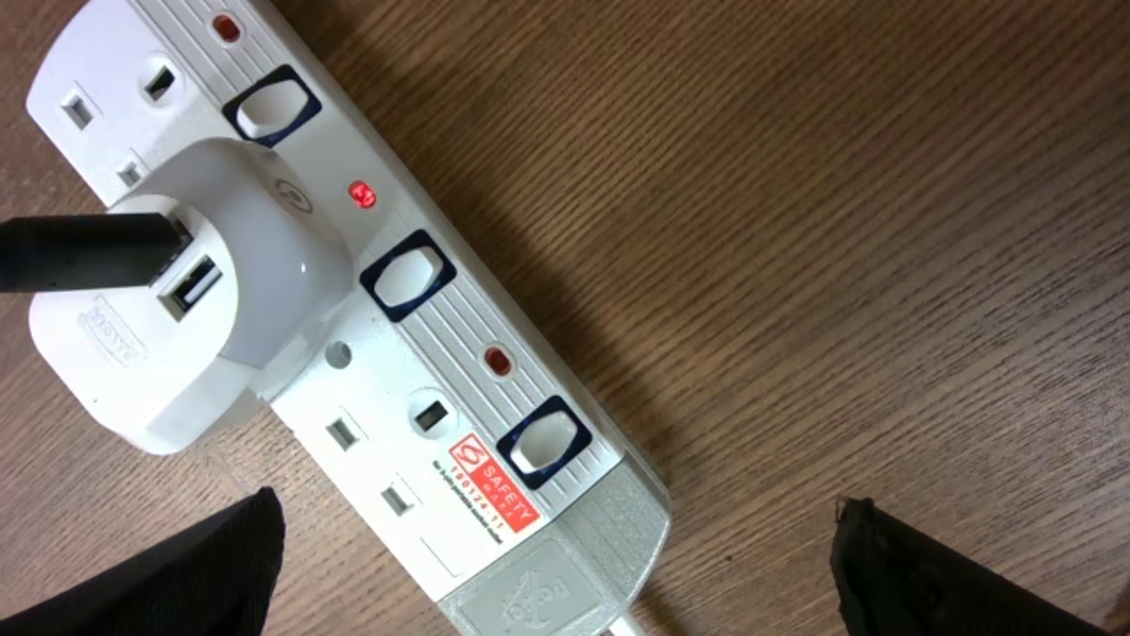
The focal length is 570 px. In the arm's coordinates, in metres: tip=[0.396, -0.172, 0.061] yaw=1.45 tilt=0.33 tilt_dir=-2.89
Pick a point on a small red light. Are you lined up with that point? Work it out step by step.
Small red light: at (361, 193)
Spot straight below the gripper: (585, 430)
Gap right in the picture ≈ -0.056 m
Gap up in the picture ≈ 0.059 m
Picture right, in the arm's axes = (cos(yaw), sin(yaw)) = (cos(1.45), sin(1.45)) = (0.121, 0.993)
Picture up, in the arm's axes = (-sin(yaw), cos(yaw)) = (-0.993, 0.121)
Move = gap right * picture right + gap up * picture up = -0.056 * (0.121, 0.993) + 0.059 * (-0.993, 0.121) = (-0.065, -0.048) m
Target = tip + move = (0.396, -0.172) + (-0.065, -0.048) = (0.331, -0.220) m
Length of the move = sqrt((-0.065)^2 + (-0.048)^2) = 0.081 m
Lined up (within 0.02 m)? 0.081 >= 0.02, so no
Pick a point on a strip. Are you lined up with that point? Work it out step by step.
Strip: at (530, 548)
Spot straight below the gripper: (585, 430)
Gap right in the picture ≈ -0.014 m
Gap up in the picture ≈ -0.030 m
Picture right, in the arm's axes = (cos(yaw), sin(yaw)) = (cos(1.45), sin(1.45)) = (0.121, 0.993)
Picture up, in the arm's axes = (-sin(yaw), cos(yaw)) = (-0.993, 0.121)
Move = gap right * picture right + gap up * picture up = -0.014 * (0.121, 0.993) + (-0.030) * (-0.993, 0.121) = (0.028, -0.018) m
Target = tip + move = (0.396, -0.172) + (0.028, -0.018) = (0.424, -0.190) m
Length of the move = sqrt(0.028^2 + (-0.018)^2) = 0.033 m
Lined up (within 0.02 m)? 0.033 >= 0.02, so no
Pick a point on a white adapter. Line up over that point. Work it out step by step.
White adapter: at (159, 327)
Spot straight below the gripper: (585, 430)
Gap right in the picture ≈ -0.082 m
Gap up in the picture ≈ 0.029 m
Picture right, in the arm's axes = (cos(yaw), sin(yaw)) = (cos(1.45), sin(1.45)) = (0.121, 0.993)
Picture up, in the arm's axes = (-sin(yaw), cos(yaw)) = (-0.993, 0.121)
Move = gap right * picture right + gap up * picture up = -0.082 * (0.121, 0.993) + 0.029 * (-0.993, 0.121) = (-0.039, -0.078) m
Target = tip + move = (0.396, -0.172) + (-0.039, -0.078) = (0.357, -0.250) m
Length of the move = sqrt((-0.039)^2 + (-0.078)^2) = 0.087 m
Lined up to begin with (within 0.02 m)? 0.087 >= 0.02, so no
